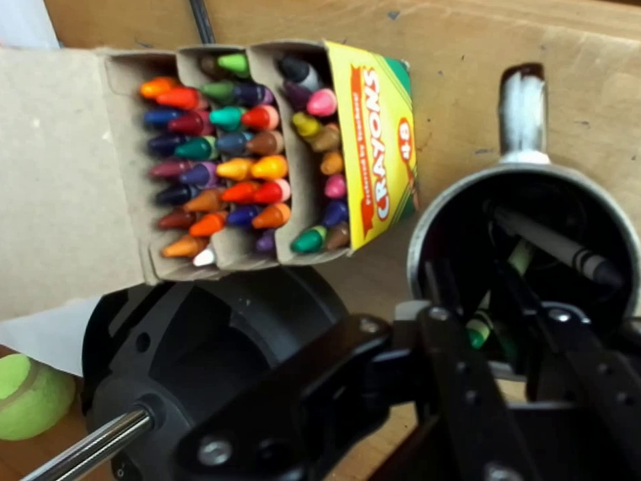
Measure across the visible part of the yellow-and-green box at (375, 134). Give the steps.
Real size: about 7.3 cm
Opposite edges: (365, 50), (387, 229)
Size in the image = sqrt((387 - 365)^2 + (229 - 50)^2) = 180 px
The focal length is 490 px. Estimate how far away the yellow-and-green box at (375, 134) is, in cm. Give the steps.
Depth = focal length * real size / size in the image = 490 * 7.3 / 180 = 19.9 cm
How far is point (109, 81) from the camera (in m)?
0.151
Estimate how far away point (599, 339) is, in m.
0.116
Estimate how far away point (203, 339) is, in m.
0.266
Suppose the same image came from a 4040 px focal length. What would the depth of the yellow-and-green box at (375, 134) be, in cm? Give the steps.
Depth = focal length * real size / size in the image = 4040 * 7.3 / 180 = 163.8 cm
